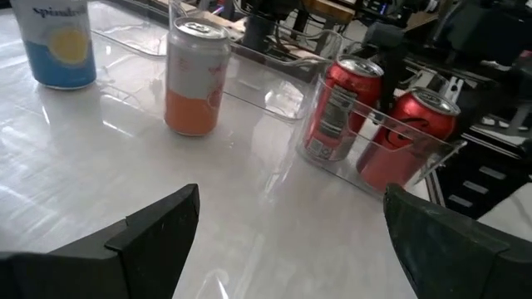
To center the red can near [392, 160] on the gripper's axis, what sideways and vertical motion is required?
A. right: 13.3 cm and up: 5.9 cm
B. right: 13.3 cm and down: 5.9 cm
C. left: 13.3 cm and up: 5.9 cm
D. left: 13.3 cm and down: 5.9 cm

B

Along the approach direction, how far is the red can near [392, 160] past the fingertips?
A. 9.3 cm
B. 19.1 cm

B

